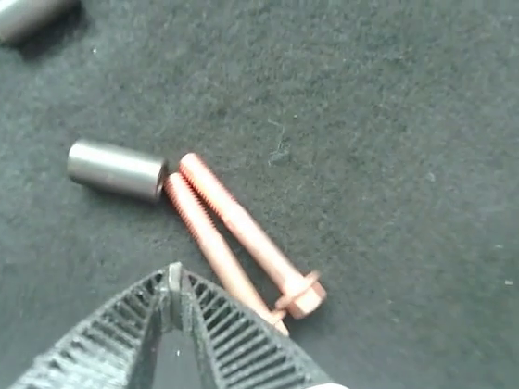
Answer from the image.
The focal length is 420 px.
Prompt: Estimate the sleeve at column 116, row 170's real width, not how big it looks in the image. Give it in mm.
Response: 18 mm or so.

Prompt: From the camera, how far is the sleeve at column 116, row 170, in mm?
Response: Roughly 157 mm from the viewpoint.

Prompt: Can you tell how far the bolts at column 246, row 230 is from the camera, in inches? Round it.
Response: The bolts at column 246, row 230 sits about 6 in away.

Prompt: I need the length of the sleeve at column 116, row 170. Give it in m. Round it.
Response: around 0.04 m

